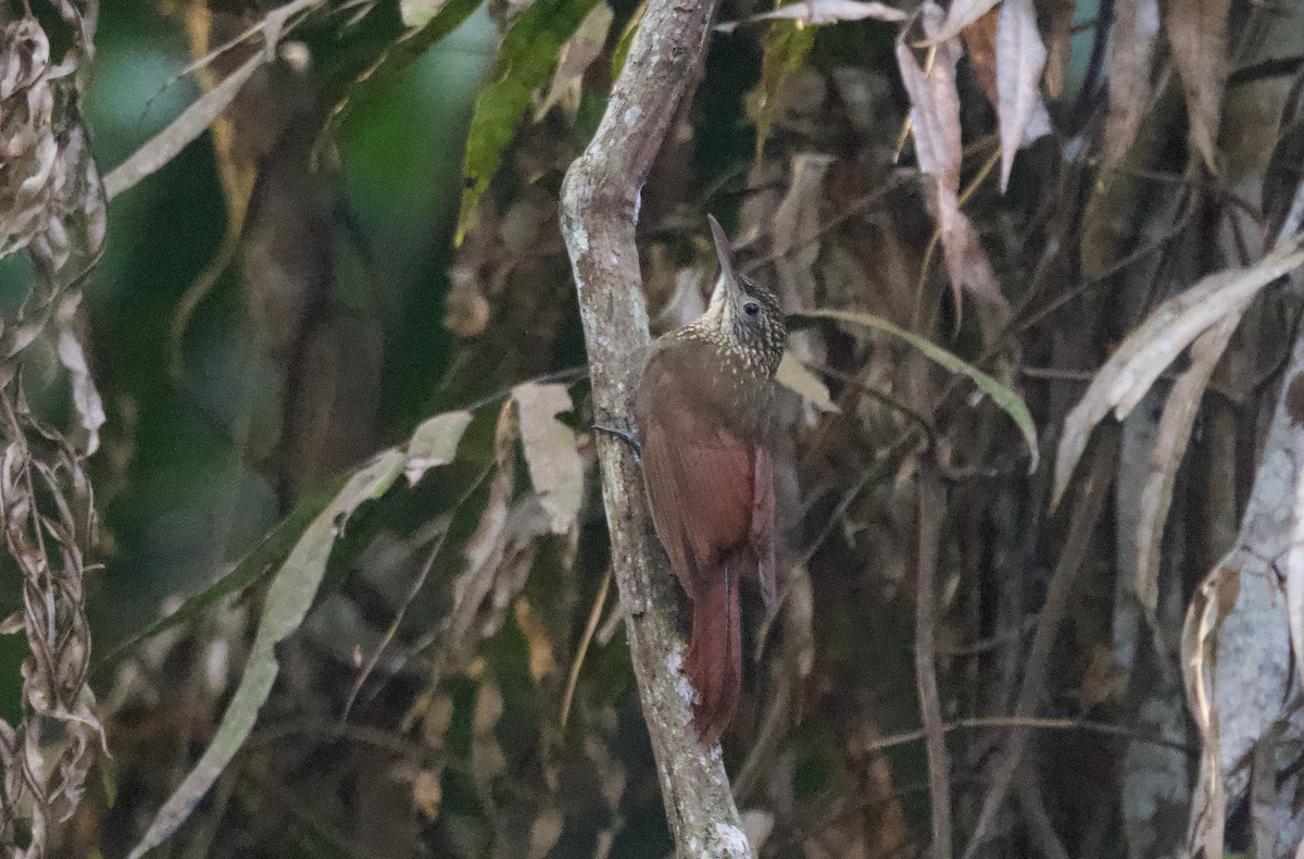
- Distance between the green leaf @ (950, 363) and the dried leaf @ (266, 638) please
Use centimeters. Round it. Answer in JSON.
- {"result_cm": 29}
- From the camera, how far is the green leaf @ (950, 363)? Use centimeters. Round it. Answer in JSON.
- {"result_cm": 75}
- need distance the point at (165, 365) to the brown dried leaf @ (1175, 448)
Use centimeters. Round it. Answer in JSON.
- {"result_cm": 40}
